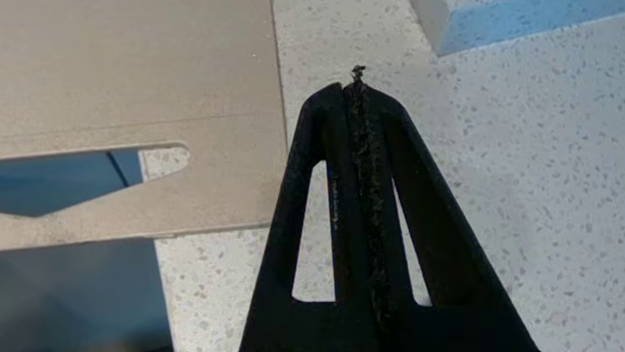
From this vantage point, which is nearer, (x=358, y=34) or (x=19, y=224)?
(x=19, y=224)

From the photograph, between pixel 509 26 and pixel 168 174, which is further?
pixel 509 26

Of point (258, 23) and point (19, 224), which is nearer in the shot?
point (19, 224)

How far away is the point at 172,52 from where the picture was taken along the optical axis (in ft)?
1.160

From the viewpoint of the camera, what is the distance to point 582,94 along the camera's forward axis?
1.169ft

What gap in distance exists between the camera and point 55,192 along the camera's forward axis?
342 mm

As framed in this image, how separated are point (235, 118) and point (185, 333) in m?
0.111

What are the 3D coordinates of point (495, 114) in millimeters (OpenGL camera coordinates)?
(97, 33, -347)

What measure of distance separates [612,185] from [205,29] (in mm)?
232

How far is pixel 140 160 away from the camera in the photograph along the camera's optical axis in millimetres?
331

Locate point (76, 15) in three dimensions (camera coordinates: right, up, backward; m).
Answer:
(-0.136, 0.092, -0.363)

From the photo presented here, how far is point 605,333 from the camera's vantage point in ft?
0.982

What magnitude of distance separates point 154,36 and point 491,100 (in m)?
0.190

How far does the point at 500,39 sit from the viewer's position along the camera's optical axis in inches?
14.40

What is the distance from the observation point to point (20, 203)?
34.0 centimetres

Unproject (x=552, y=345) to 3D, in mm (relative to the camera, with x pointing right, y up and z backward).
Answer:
(106, -74, -295)

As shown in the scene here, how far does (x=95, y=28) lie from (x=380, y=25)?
6.41 inches

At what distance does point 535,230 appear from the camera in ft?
1.050

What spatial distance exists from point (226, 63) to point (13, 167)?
0.124m

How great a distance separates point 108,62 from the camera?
0.350 metres
